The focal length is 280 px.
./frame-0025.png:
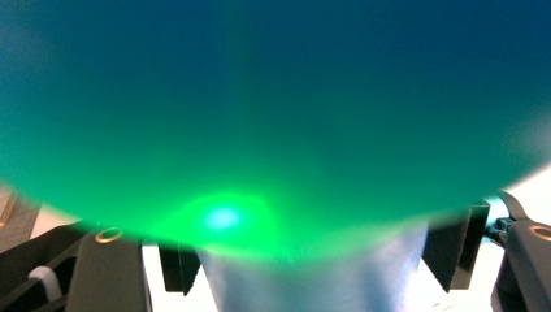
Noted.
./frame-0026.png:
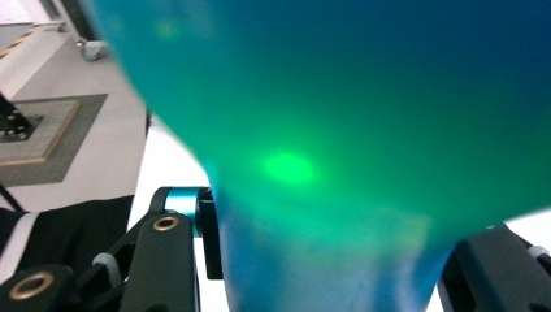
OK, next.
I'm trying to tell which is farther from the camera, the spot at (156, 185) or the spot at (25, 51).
spot at (25, 51)
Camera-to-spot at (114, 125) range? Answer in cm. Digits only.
155.6
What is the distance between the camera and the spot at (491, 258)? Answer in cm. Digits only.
6.4
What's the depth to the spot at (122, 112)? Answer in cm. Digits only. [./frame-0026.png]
163.3
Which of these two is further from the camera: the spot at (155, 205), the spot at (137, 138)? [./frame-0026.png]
spot at (137, 138)
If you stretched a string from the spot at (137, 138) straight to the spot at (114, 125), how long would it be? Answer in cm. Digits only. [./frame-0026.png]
19.9
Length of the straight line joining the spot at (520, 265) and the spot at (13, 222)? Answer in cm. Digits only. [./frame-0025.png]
171.9
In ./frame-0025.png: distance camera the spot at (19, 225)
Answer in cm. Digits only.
123.2
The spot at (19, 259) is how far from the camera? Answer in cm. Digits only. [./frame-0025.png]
24.3
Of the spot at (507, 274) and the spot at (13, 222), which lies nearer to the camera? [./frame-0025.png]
spot at (507, 274)
